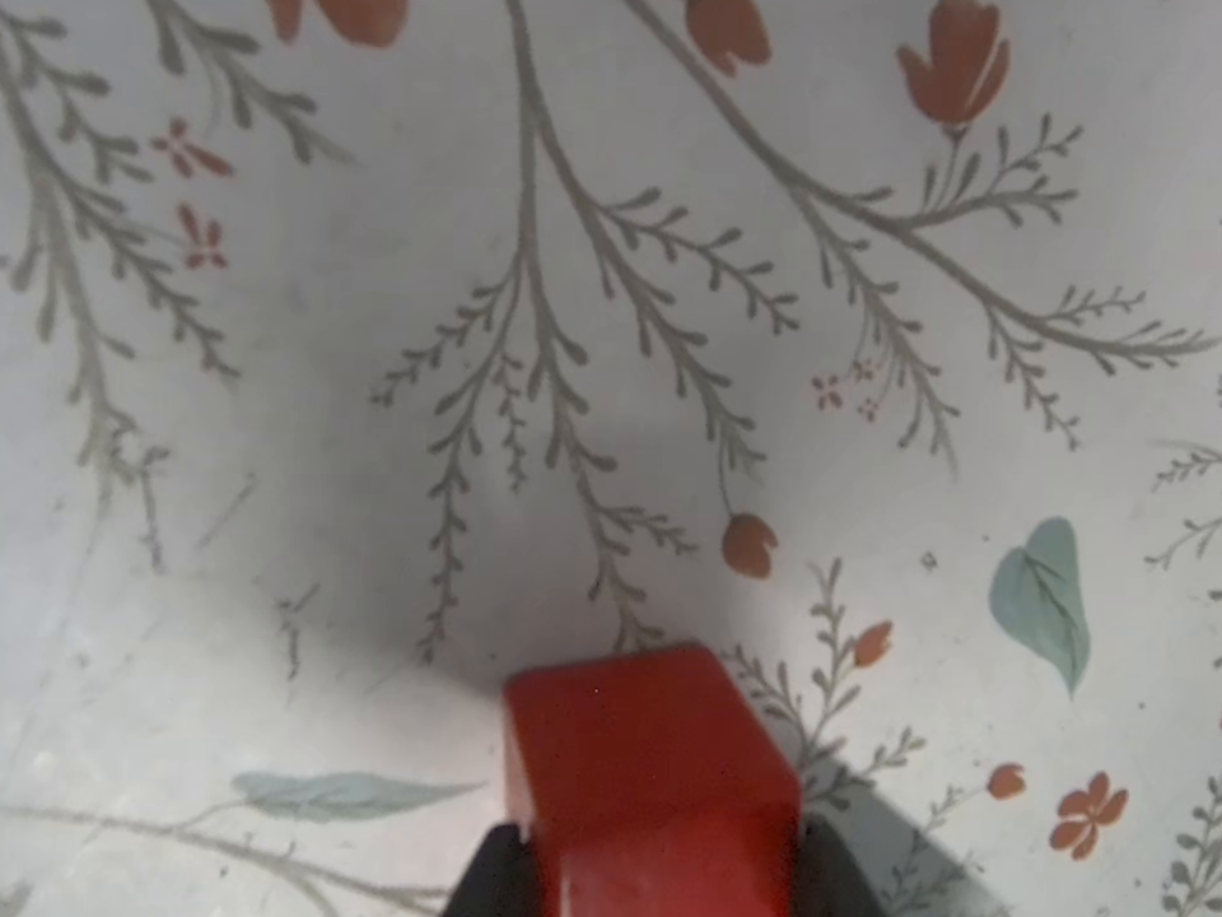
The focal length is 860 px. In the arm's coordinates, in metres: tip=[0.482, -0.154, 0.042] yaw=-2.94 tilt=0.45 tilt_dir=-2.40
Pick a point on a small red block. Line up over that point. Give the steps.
Small red block: pixel (652, 787)
Going straight down, the gripper lands at: (657, 865)
Error right in the image: about -0.002 m
Error up in the image: about 0.012 m
Image right, in the arm's axes = (cos(yaw), sin(yaw)) = (cos(-2.94), sin(-2.94)) = (-0.980, -0.200)
Image up, in the arm's axes = (-sin(yaw), cos(yaw)) = (0.200, -0.980)
Move = error right * image right + error up * image up = -0.002 * (-0.980, -0.200) + 0.012 * (0.200, -0.980) = (0.004, -0.011) m
Goal = tip + move = (0.482, -0.154) + (0.004, -0.011) = (0.486, -0.165) m
Distance to move = sqrt(0.004^2 + (-0.011)^2) = 0.012 m
Lined up to begin with (within 0.02 m)? 0.012 < 0.02, so yes
